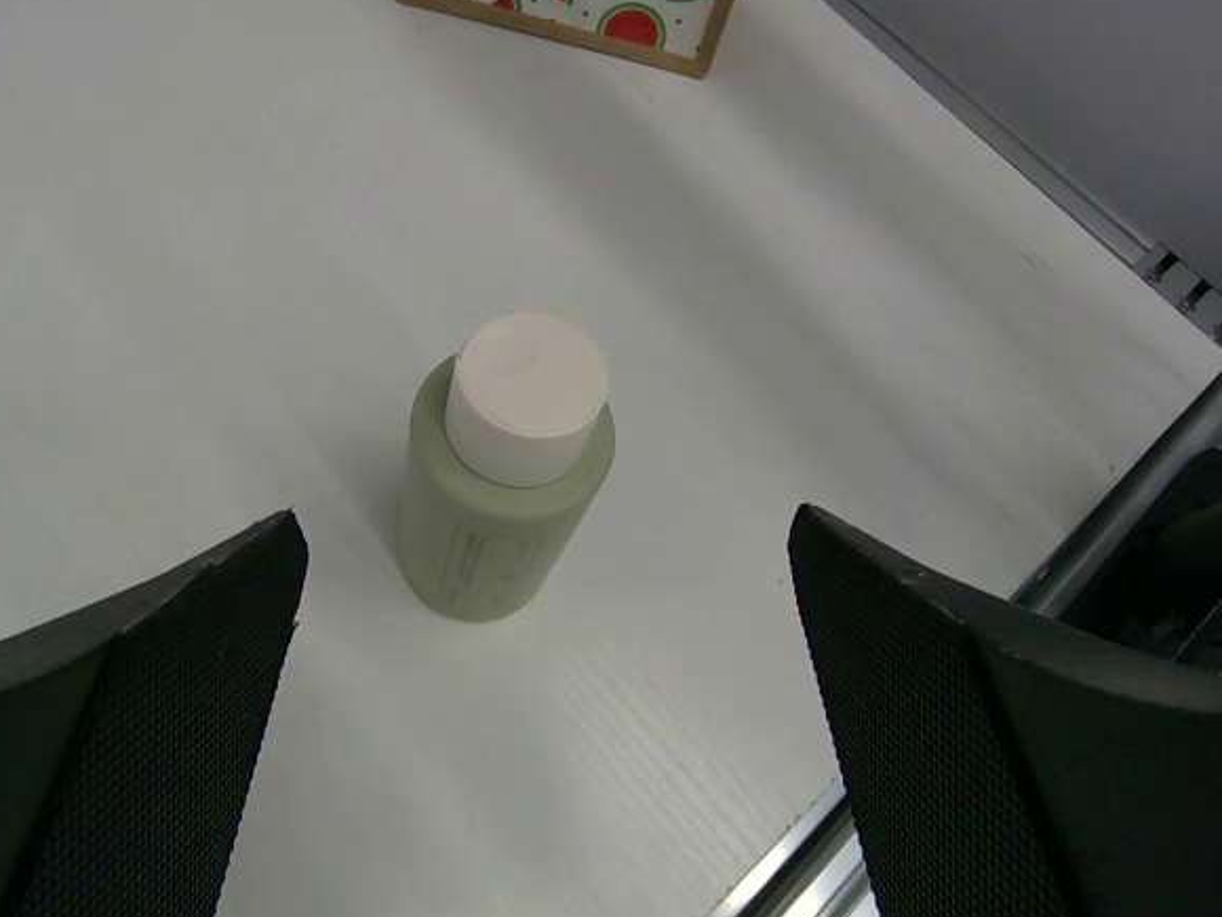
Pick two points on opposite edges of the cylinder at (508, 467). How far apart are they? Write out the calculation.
Actual size: about 6.0 cm
Opposite edges: (408, 457), (605, 477)
Apparent size = sqrt((605 - 408)^2 + (477 - 457)^2) = 198 px
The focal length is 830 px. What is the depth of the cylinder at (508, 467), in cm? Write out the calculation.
Distance from the camera = focal length * actual size / apparent size = 830 * 6.0 / 198 = 25.2 cm
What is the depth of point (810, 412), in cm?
42.7
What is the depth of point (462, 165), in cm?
46.0
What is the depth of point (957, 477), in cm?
42.5
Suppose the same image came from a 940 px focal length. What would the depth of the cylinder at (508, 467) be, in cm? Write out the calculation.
Distance from the camera = focal length * actual size / apparent size = 940 * 6.0 / 198 = 28.5 cm
